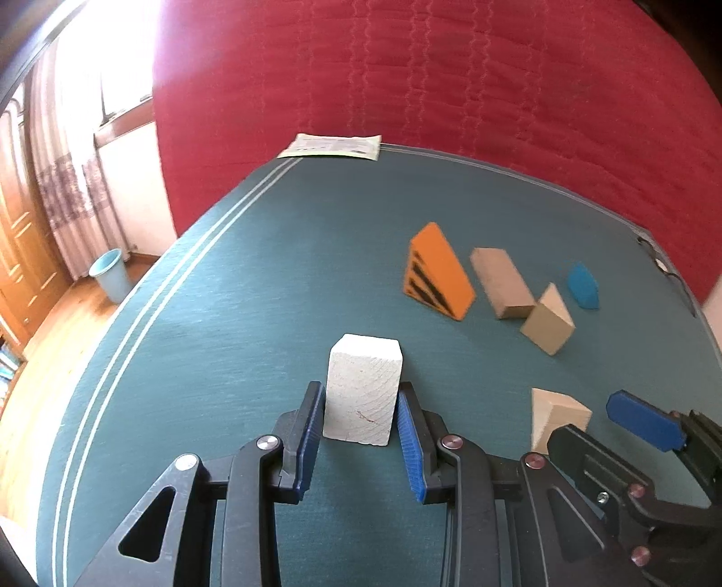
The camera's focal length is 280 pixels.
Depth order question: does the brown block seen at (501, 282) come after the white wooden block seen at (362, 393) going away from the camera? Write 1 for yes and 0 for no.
1
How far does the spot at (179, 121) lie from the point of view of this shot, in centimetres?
43.0 centimetres.
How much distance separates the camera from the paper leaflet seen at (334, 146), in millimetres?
It's 366 millimetres away.
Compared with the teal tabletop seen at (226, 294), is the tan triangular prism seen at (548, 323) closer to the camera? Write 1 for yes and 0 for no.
1
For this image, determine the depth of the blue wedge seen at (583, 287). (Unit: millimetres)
174 millimetres, roughly.
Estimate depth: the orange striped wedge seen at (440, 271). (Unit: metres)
Somewhere near 0.157 metres.
